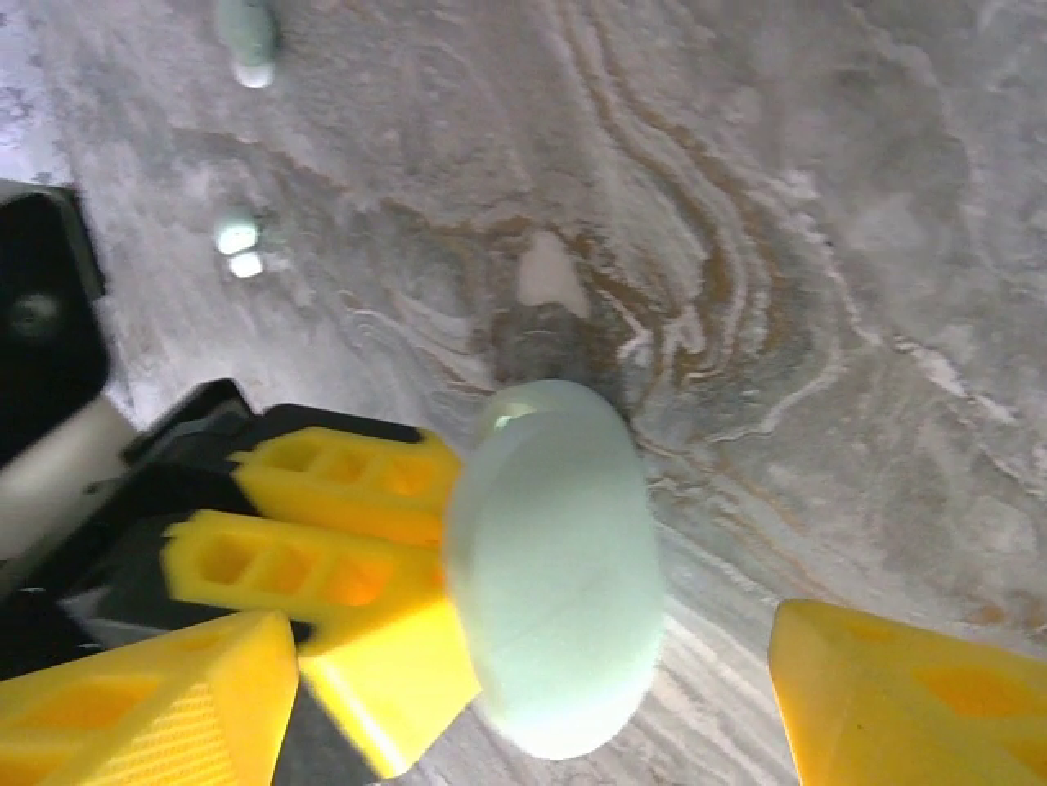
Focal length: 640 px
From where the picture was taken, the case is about 104 millimeters away.
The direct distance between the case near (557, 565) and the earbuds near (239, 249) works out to 206 millimeters.
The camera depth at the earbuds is 250 millimeters.
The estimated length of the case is 71 millimeters.
